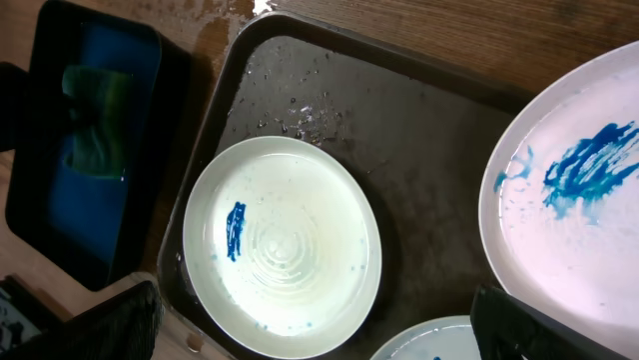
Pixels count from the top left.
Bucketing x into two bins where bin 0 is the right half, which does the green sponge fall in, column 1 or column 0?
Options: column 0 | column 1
column 1
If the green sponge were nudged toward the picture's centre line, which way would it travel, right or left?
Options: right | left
right
